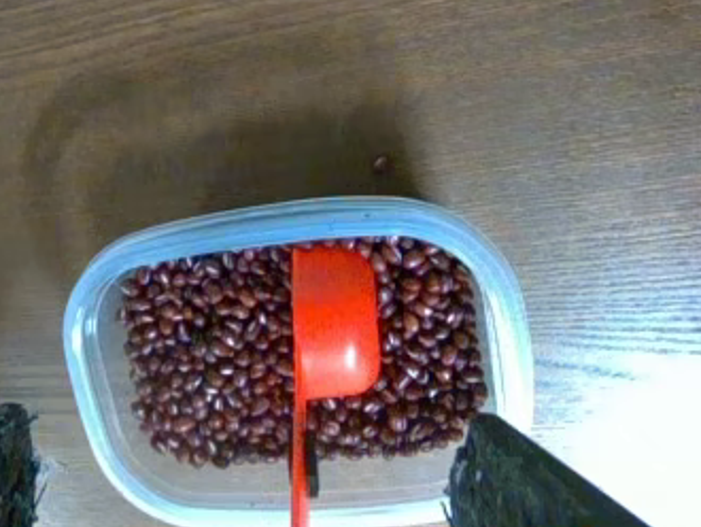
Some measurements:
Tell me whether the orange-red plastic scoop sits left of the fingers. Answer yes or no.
no
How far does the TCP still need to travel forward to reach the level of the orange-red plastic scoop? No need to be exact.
121 mm
